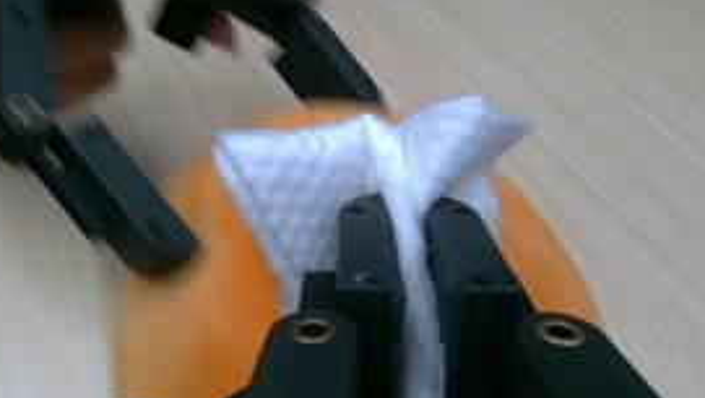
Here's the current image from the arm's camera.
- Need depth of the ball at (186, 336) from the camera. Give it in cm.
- Its depth is about 10.1 cm.
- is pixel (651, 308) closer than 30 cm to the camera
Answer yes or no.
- yes
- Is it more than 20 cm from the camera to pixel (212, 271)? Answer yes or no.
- no
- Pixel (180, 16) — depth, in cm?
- About 18.4 cm from the camera.
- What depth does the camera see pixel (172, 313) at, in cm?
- The camera is 10.6 cm from pixel (172, 313).
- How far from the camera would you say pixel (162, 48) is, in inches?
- Somewhere near 12.9 in.
